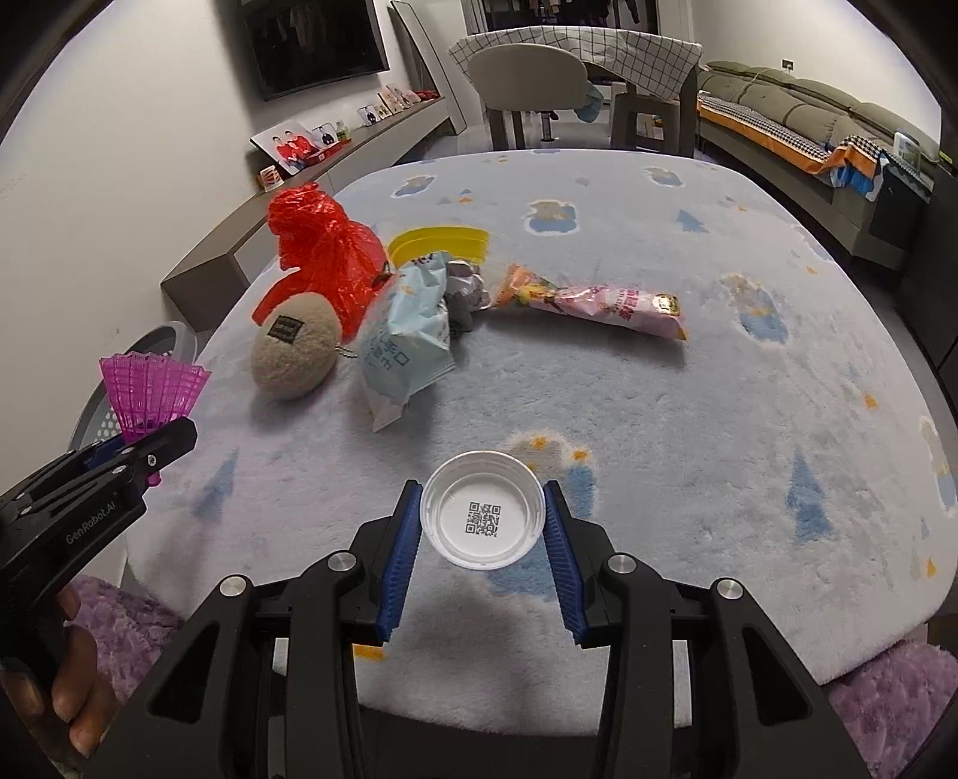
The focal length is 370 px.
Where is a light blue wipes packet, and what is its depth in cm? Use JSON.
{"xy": [408, 335], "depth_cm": 16.7}
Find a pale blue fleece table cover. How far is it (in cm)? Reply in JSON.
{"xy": [688, 420], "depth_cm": 17.7}
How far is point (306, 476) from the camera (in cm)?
19.1
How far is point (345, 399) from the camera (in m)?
0.222
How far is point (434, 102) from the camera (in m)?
1.962
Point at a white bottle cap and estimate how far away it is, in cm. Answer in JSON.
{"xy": [482, 517], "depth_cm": 11.8}
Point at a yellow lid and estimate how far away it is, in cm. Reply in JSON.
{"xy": [436, 242], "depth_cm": 22.7}
